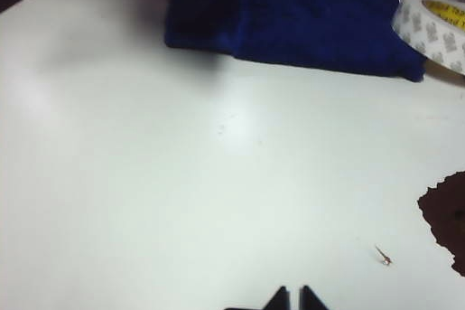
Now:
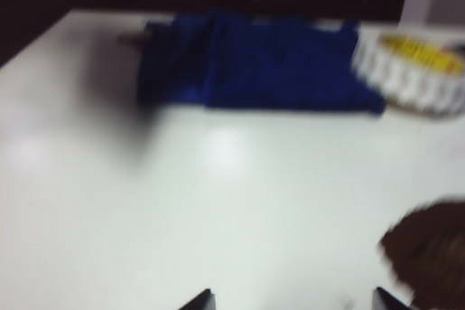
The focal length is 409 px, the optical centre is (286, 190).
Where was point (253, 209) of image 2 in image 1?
[283, 159]
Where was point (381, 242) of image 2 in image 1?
[418, 204]
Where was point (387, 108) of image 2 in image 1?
[427, 75]
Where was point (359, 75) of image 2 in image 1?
[402, 34]
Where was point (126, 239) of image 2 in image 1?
[150, 176]
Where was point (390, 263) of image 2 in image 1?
[427, 226]
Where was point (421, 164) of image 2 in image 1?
[462, 131]
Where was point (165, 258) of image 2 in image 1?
[190, 198]
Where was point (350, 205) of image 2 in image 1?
[387, 165]
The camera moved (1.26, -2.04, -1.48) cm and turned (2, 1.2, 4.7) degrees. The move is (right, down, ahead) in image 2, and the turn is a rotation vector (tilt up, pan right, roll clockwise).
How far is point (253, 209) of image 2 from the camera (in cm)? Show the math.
Match in image 1: (283, 159)
Lens distortion: small
Corrected for the turn = (283, 159) rotated by (-2, -1.2, -4.7) degrees = (273, 174)
Disparity in y = 174 - 209 = -35 px
Pixels from centre = 174 - 190 = -16 px
Depth = (focal length × move down - pixels from centre × move ahead) / disparity = (409 × (-2.04) - (-16) × (-1.48)) / (-35) = (-834.36 - 23.68) / (-35) = -858.04 / (-35) = 24.5 cm
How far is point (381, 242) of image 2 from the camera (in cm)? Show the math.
Match in image 1: (418, 204)
Lens distortion: small
Corrected for the turn = (418, 204) rotated by (-2, -1.2, -4.7) degrees = (410, 208)
Disparity in y = 208 - 242 = -34 px
Pixels from centre = 208 - 190 = 18 px
Depth = (focal length × move down - pixels from centre × move ahead) / disparity = (409 × (-2.04) - 18 × (-1.48)) / (-34) = (-834.36 - (-26.64)) / (-34) = -807.72 / (-34) = 23.8 cm
